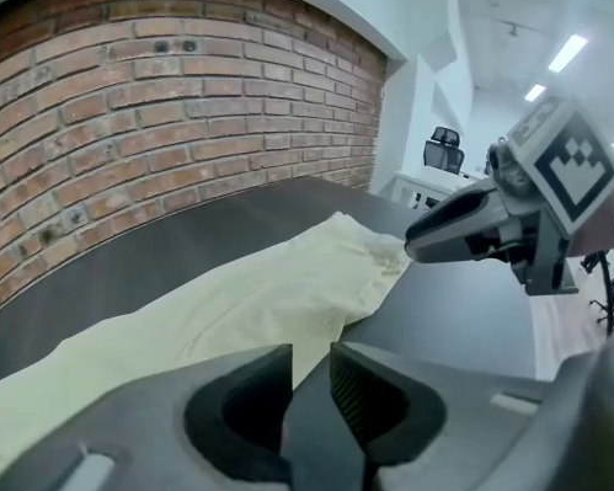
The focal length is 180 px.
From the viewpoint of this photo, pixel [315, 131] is 71 centimeters away.
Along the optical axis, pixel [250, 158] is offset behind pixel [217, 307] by 35 centimeters.
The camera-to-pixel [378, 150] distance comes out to 110 centimeters.
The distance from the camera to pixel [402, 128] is 95 centimeters.
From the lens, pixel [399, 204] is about 55 centimeters away.
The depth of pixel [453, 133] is 163 centimeters.
